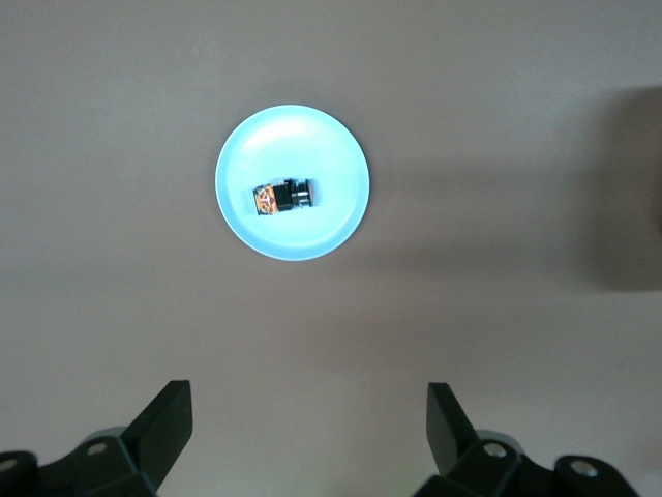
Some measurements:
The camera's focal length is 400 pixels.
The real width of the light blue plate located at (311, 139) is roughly 18.6 cm.
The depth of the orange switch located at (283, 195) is 47.4 cm.
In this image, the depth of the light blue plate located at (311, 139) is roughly 47.9 cm.
